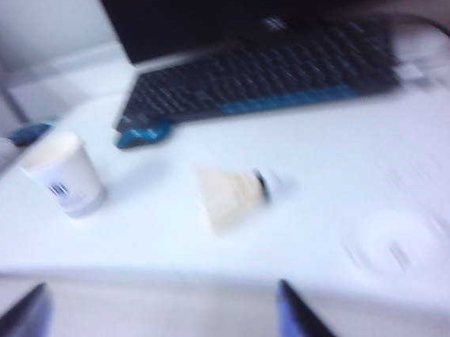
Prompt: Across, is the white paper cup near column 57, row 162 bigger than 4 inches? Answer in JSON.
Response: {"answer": false}

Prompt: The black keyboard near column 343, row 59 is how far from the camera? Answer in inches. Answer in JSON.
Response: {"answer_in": 19.3}

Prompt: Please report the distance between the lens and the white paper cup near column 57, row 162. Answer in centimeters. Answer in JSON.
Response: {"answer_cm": 39.5}

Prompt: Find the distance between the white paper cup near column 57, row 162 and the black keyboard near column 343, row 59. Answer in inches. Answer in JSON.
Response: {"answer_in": 15.2}

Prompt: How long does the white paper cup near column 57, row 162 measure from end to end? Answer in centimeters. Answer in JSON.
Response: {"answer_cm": 10.7}

